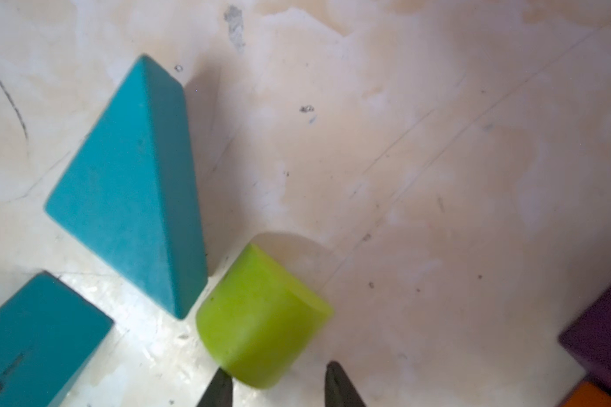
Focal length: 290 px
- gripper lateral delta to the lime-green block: 0.003 m left
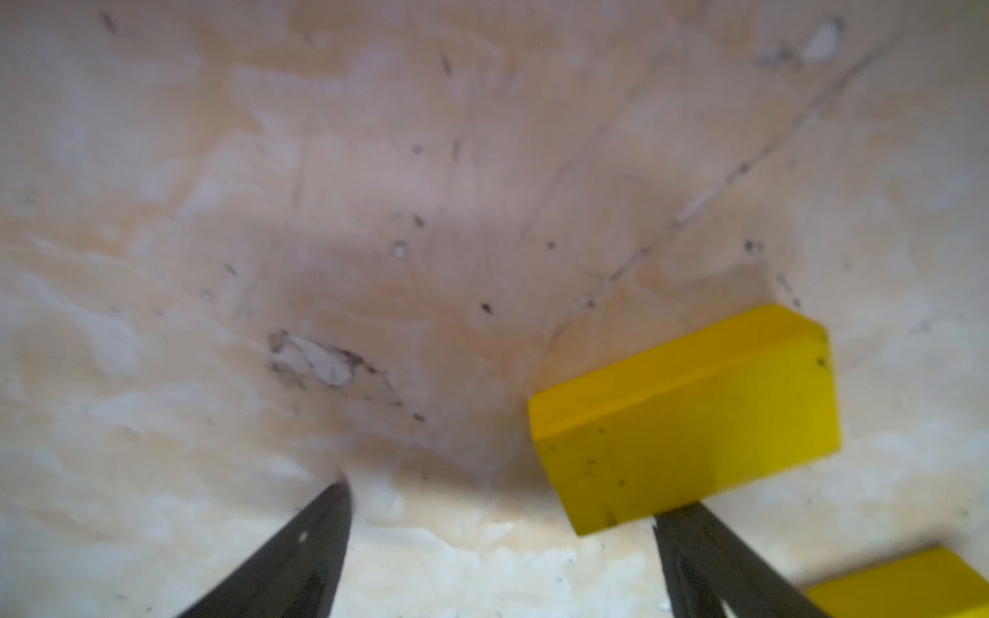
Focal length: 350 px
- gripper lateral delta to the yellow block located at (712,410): 0.043 m right
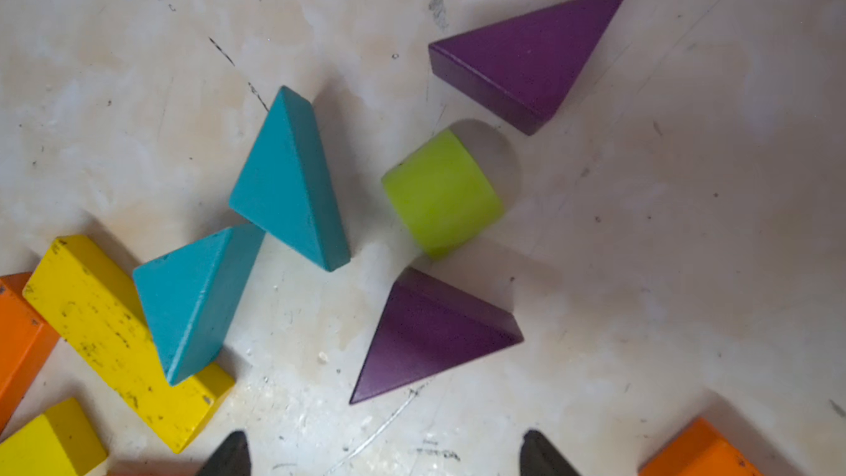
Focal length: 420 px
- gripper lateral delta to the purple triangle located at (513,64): 0.039 m right
